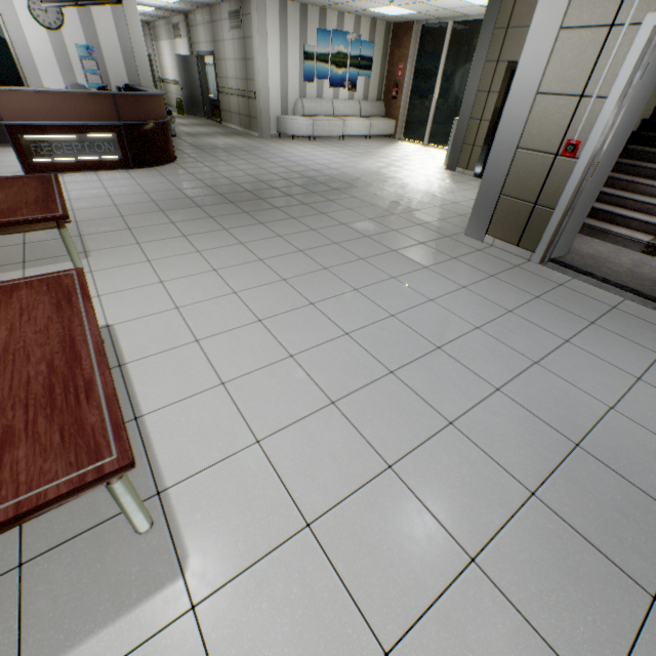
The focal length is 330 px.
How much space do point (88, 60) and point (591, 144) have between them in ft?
33.0

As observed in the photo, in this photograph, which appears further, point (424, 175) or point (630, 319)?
point (424, 175)

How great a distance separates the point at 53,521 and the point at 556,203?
476 cm

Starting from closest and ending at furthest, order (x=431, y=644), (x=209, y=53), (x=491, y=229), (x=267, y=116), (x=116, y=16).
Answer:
(x=431, y=644) < (x=491, y=229) < (x=116, y=16) < (x=267, y=116) < (x=209, y=53)

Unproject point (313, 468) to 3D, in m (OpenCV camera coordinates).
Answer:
(-0.08, 0.71, 1.66)

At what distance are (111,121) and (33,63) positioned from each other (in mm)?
3556

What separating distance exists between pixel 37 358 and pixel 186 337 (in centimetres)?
102

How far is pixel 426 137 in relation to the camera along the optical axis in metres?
11.5

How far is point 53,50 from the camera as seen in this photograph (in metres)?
7.11

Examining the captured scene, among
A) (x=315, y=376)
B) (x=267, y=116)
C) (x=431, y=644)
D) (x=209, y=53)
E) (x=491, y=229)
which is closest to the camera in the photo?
(x=431, y=644)

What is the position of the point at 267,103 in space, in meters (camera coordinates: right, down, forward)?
(-1.87, -6.90, 10.05)

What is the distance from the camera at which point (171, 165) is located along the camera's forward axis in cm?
674

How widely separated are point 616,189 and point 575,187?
2659 mm

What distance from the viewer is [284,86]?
10125mm

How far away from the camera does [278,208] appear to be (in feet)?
16.2

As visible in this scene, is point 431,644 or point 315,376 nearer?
point 431,644

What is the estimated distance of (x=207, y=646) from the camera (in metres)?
1.12

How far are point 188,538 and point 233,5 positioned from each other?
43.9ft

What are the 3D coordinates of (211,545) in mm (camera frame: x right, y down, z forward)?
(-484, 905, 1363)

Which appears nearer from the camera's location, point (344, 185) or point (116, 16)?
point (344, 185)

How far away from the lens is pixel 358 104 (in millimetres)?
11656

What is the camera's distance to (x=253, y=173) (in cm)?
661

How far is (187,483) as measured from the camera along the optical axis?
1.56m
